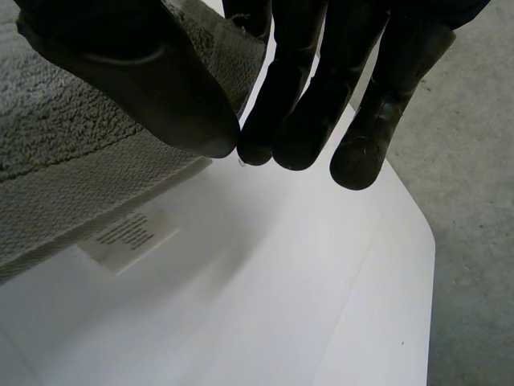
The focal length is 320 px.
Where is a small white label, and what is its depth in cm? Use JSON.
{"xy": [120, 244], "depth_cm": 15.3}
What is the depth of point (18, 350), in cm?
11.1
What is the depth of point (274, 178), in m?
0.271
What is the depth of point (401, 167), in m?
0.554
